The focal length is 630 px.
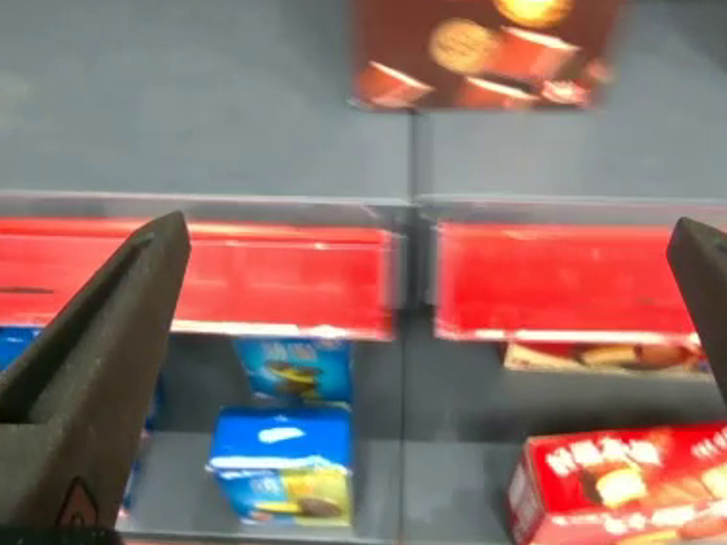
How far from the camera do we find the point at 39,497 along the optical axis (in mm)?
71

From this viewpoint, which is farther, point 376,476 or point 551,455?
point 376,476

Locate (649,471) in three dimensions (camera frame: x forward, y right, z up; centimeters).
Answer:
(47.3, 21.9, -15.2)

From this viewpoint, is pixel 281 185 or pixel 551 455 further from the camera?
pixel 551 455

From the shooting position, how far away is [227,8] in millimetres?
290

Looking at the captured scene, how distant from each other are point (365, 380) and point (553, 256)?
457 mm

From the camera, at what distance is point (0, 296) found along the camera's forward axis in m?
0.234

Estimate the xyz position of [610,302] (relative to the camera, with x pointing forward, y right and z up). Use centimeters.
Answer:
(21.7, 8.7, -1.0)

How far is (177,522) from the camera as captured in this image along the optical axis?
0.575 meters

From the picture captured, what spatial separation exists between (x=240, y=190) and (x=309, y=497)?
36.3 cm

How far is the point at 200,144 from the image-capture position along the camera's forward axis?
0.778 feet

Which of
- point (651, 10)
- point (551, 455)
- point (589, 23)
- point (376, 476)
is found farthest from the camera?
point (376, 476)

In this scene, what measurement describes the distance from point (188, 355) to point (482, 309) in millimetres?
511

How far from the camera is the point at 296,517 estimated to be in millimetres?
551

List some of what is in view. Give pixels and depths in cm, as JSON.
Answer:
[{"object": "brown box", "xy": [486, 8], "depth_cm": 21.0}]

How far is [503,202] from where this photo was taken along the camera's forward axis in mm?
210

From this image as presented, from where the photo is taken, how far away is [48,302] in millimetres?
233

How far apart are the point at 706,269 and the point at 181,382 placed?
0.619 m
